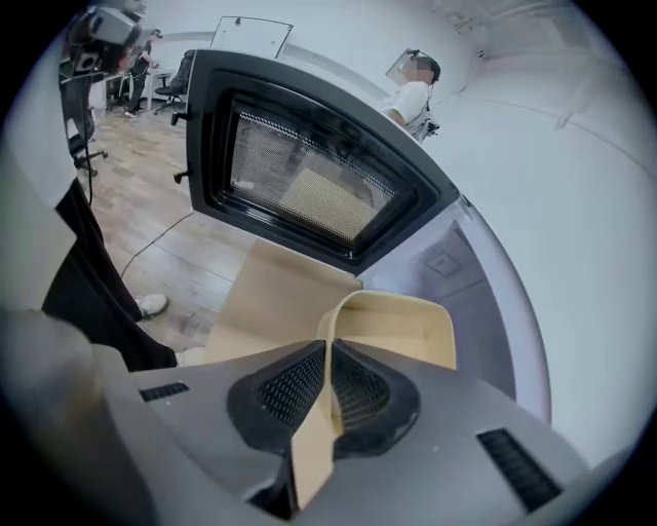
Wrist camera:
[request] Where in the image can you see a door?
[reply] (307, 186)
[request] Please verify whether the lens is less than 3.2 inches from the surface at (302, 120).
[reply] No.
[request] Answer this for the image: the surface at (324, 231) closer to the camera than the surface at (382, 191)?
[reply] No.
